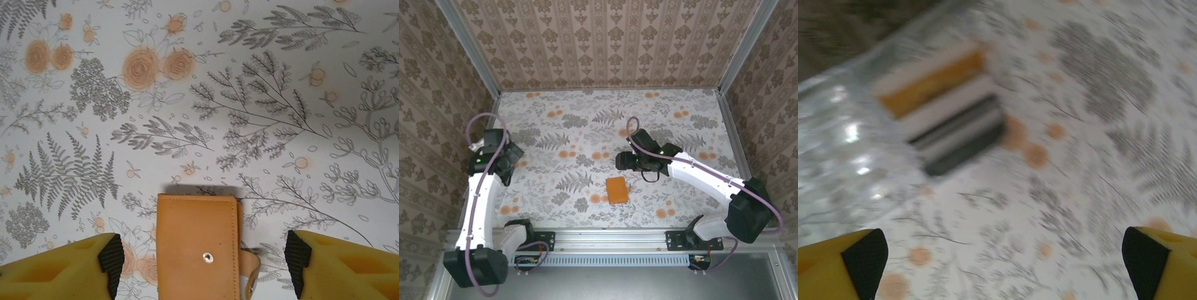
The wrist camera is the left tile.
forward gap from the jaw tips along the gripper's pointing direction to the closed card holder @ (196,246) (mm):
83
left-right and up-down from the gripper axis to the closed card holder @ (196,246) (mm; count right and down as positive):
[-4, +91]
